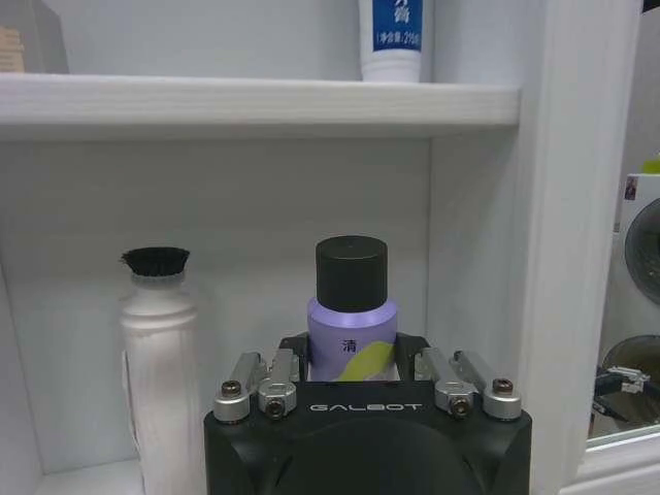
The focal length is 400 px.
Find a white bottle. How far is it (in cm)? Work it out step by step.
Position in the image: (161, 361)
Endpoints: (127, 373), (196, 369)
Span in pixels = sqrt((196 - 127)**2 + (373 - 369)**2) = 69 px
Physical span ~ 3.4 cm
Depth = focal length * physical span / span in pixels = 400 * 3.4 / 69 = 19.7 cm
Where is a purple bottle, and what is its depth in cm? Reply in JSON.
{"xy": [350, 321], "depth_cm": 18.8}
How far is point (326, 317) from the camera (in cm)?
19.3
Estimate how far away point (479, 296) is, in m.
0.230
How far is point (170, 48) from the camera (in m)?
0.225
